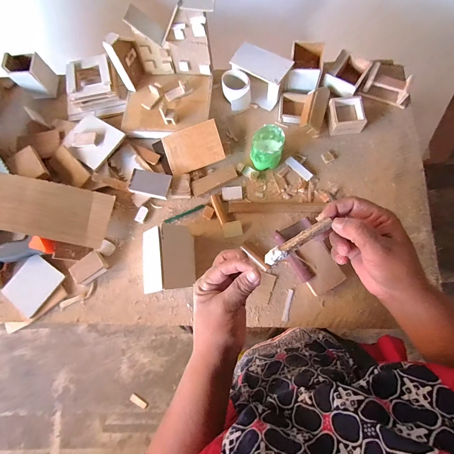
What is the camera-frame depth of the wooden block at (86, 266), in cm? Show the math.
Edge pixels: (73, 280), (103, 258)
Actual span across the line of sight ~ 6.8 cm
Apparent span = sqrt((103 - 73)**2 + (280 - 258)**2) = 37 px
Focal length ~ 270 px
Depth = focal length * actual span / apparent span = 270 * 6.8 / 37 = 49.6 cm
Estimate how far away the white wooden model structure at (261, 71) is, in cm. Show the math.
Edge pixels: (229, 62), (282, 84)
Actual span across the line of sight ~ 11.7 cm
Apparent span = sqrt((282 - 229)**2 + (84 - 62)**2) = 57 px
Depth = focal length * actual span / apparent span = 270 * 11.7 / 57 = 55.4 cm
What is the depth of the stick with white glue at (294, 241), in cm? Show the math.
Edge pixels: (265, 262), (331, 219)
Actual span across the line of sight ~ 8.5 cm
Apparent span = sqrt((331 - 265)**2 + (262 - 219)**2) = 79 px
Depth = focal length * actual span / apparent span = 270 * 8.5 / 79 = 29.1 cm
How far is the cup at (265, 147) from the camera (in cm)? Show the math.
Edge pixels: (267, 124), (267, 169)
Actual span across the line of sight ~ 8.6 cm
Apparent span = 169 - 124 = 45 px
Depth = focal length * actual span / apparent span = 270 * 8.6 / 45 = 51.6 cm
